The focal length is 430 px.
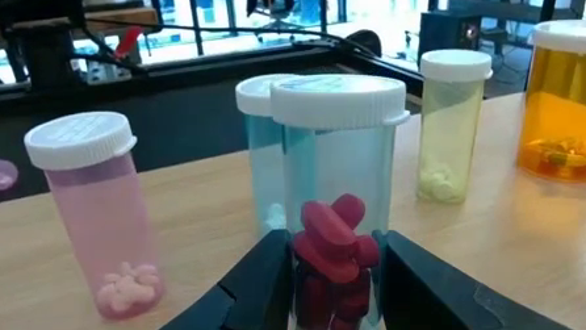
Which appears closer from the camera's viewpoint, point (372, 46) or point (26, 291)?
point (26, 291)

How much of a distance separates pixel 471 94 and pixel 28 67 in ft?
1.63

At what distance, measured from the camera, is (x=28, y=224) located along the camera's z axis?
19.9 centimetres

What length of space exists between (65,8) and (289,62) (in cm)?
27.0

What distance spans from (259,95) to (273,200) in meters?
0.04

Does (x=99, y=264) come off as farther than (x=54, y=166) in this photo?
Yes

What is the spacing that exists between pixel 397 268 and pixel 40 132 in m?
0.10

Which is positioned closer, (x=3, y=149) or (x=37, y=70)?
(x=3, y=149)

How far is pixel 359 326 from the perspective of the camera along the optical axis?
94 millimetres

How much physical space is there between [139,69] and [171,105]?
0.10 meters

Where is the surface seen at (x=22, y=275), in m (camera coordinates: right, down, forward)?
(-0.107, 0.044, 0.168)

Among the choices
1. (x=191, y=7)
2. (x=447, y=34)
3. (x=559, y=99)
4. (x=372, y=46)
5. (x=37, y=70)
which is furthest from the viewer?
(x=191, y=7)

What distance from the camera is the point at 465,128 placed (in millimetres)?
174

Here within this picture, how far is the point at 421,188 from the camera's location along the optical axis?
0.19 m

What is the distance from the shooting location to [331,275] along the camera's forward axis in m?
0.09

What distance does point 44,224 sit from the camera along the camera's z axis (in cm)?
19.9

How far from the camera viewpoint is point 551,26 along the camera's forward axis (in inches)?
7.46

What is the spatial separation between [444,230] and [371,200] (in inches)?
3.89

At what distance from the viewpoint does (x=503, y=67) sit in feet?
10.06

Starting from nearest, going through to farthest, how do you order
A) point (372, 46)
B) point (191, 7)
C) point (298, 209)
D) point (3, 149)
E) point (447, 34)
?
point (298, 209)
point (3, 149)
point (372, 46)
point (447, 34)
point (191, 7)

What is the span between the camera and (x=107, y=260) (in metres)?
0.14

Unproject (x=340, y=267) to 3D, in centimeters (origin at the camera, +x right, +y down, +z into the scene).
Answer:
(1.0, 2.1, 8.8)

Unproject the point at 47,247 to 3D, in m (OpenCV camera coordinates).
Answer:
(-0.105, 0.036, 0.183)
